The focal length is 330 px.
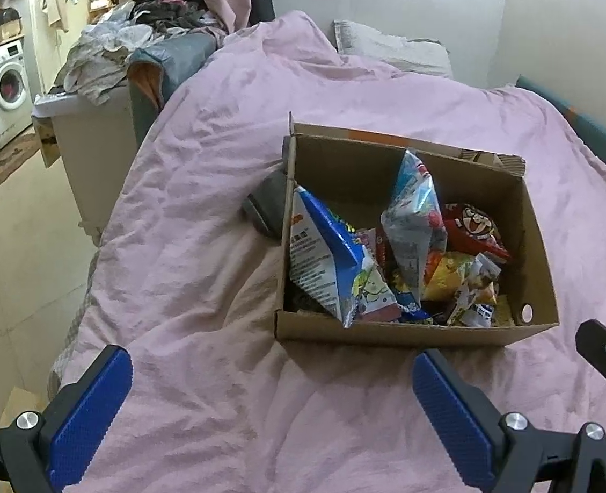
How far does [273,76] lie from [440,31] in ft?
4.109

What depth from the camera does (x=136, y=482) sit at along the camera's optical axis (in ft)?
0.571

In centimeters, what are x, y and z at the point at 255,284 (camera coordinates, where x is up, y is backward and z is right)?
(-4.1, -34.9, -5.1)

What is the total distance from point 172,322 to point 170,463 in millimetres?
134

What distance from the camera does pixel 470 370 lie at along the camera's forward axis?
290 millimetres

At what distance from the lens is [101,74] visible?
1.991 feet

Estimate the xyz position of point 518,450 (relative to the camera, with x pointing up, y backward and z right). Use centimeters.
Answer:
(-4.6, -5.3, 5.1)

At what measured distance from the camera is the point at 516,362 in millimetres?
301

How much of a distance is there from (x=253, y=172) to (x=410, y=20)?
59.97 inches

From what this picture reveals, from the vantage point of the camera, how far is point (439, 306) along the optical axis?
0.308m

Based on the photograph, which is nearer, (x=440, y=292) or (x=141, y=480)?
(x=141, y=480)

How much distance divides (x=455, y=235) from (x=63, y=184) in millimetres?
1668

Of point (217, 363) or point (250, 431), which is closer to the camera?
point (250, 431)

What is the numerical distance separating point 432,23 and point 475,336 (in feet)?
5.769

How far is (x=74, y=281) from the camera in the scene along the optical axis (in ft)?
2.966

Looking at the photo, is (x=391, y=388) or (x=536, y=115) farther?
(x=536, y=115)

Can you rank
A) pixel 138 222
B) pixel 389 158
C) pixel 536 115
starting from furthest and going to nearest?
pixel 536 115, pixel 138 222, pixel 389 158

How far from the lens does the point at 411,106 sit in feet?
2.830

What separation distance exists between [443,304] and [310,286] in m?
0.155

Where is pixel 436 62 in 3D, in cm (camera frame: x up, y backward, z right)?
(91.1, -137.7, 68.4)

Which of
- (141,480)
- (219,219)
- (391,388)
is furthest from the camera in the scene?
(219,219)

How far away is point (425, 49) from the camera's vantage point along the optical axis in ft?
4.558

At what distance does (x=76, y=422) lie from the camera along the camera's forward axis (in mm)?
60
